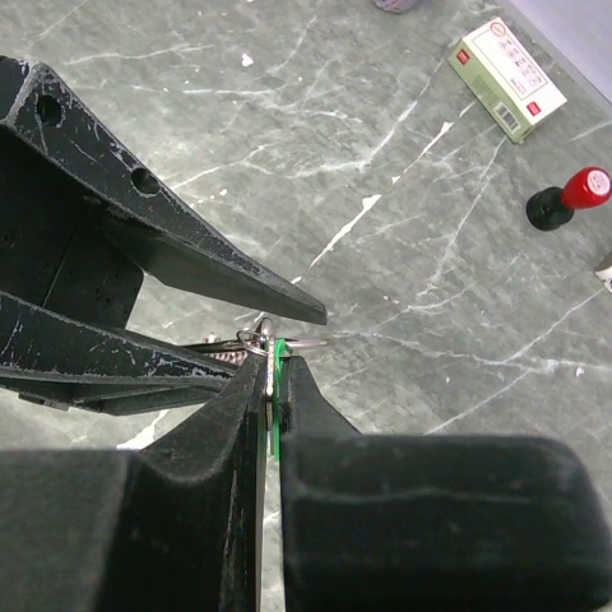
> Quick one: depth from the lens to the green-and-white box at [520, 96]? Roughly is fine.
Approximately 0.48m.
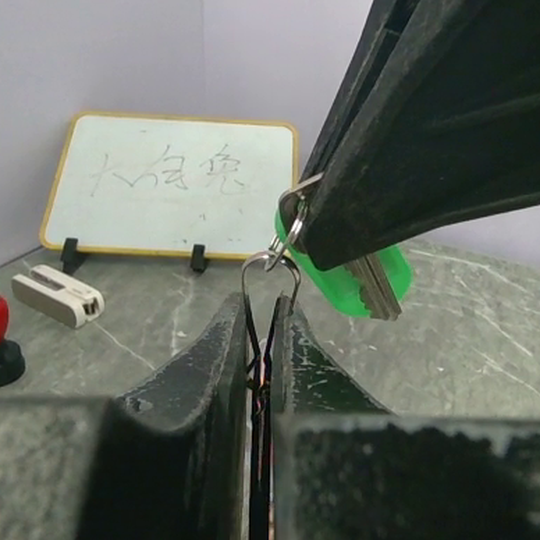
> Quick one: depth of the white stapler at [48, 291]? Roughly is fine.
Approximately 0.55m.
